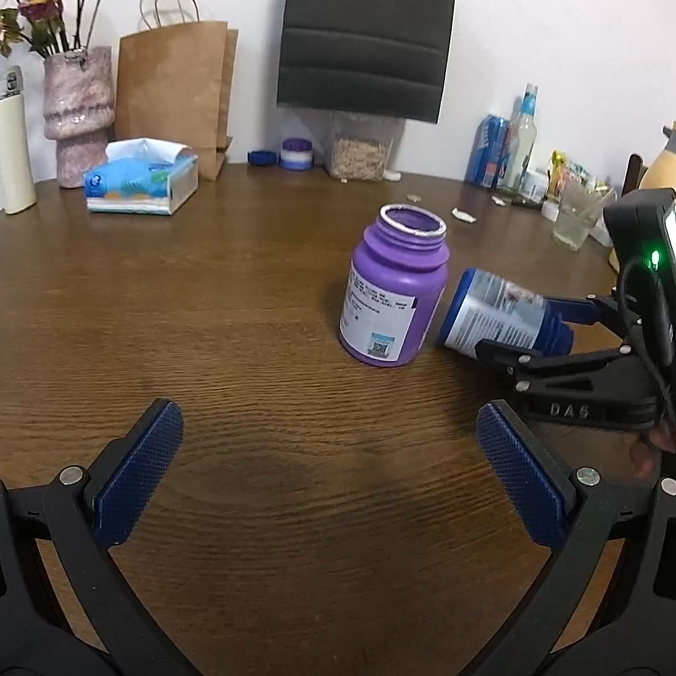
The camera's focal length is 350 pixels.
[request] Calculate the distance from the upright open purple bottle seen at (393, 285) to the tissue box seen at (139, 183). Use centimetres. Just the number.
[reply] 32.8
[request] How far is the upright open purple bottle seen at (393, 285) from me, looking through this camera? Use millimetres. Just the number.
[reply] 195
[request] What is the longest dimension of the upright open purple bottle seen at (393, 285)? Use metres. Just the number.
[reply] 0.107
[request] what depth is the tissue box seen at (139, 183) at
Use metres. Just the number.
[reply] 0.351
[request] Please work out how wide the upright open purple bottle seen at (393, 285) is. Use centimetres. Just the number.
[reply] 5.7
